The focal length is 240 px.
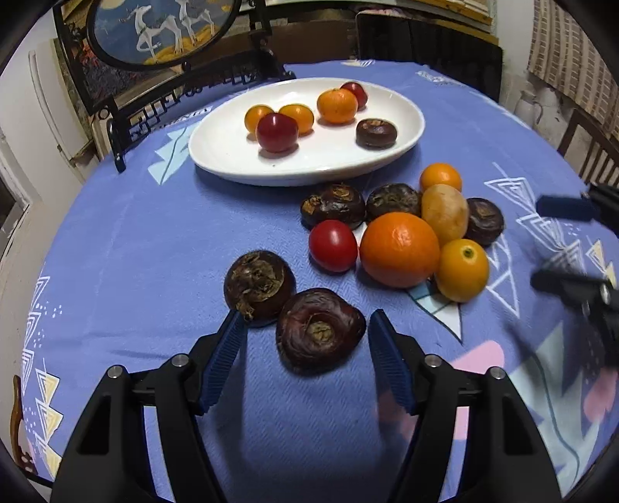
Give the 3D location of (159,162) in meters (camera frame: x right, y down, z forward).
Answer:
(-0.203, -0.128, 0.268)

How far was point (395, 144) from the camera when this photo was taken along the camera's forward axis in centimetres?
20.0

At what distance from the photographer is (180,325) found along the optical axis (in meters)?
0.133

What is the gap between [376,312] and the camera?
0.354ft

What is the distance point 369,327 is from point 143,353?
0.145 meters

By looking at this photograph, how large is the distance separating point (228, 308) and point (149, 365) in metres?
0.070

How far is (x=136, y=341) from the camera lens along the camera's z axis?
128 millimetres

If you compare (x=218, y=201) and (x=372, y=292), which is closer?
(x=372, y=292)

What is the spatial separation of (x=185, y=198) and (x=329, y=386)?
0.204 m

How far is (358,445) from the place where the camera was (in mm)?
87

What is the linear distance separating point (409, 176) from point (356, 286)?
12.0 cm

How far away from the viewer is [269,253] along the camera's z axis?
13.2cm

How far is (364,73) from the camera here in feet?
1.322

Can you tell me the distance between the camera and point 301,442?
0.091 metres

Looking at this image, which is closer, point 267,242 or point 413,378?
point 413,378

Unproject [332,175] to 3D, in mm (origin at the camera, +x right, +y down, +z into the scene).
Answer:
(18, -54, 156)

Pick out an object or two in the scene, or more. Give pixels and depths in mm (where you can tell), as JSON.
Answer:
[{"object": "big orange", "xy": [398, 249], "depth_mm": 108}, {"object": "dark brown fruit", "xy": [318, 329], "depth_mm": 106}, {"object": "white plate", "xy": [406, 142]}, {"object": "black stand", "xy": [158, 30]}]

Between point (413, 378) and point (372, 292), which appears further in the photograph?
point (372, 292)
